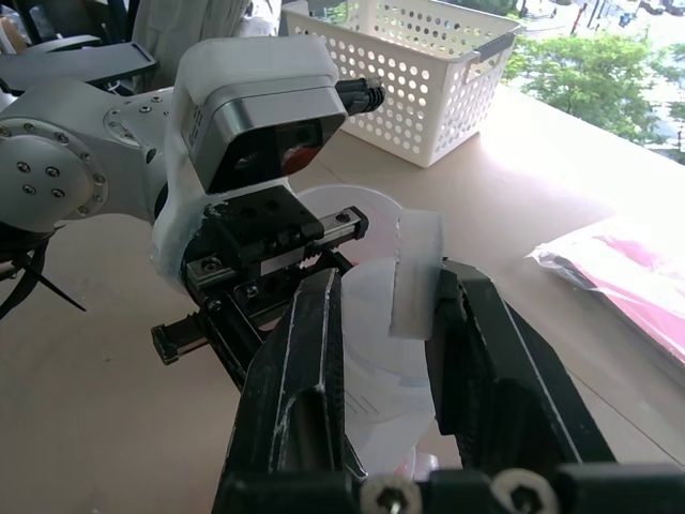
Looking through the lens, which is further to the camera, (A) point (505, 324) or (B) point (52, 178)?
(B) point (52, 178)

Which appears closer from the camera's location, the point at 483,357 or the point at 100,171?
the point at 483,357

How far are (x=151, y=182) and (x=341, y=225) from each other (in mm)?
92

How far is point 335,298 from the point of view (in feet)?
0.263

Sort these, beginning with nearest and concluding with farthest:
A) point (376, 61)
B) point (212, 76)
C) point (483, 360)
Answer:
point (483, 360) < point (212, 76) < point (376, 61)

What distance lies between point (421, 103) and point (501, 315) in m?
0.427

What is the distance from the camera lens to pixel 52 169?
0.633 ft

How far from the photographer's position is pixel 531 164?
0.531 meters

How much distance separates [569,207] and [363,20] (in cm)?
41.6

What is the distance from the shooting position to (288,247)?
0.158m

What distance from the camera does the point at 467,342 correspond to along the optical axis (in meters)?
0.071

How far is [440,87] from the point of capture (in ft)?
1.384

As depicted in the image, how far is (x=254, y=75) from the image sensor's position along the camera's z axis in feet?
0.362

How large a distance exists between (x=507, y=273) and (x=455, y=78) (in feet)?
0.669

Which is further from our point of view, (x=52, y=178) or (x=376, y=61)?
(x=376, y=61)

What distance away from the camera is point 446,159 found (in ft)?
1.748

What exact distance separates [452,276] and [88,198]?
19.7cm

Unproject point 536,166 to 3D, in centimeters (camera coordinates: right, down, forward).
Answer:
(25.0, -11.7, 52.8)

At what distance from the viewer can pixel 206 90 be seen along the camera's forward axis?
0.110 metres

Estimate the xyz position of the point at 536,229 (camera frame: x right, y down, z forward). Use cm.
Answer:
(20.9, -3.1, 44.2)

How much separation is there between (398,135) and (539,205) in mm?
181

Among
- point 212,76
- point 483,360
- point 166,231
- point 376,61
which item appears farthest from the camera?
point 376,61

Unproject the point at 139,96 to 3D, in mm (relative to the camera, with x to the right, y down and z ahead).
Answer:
(-97, -79, 203)
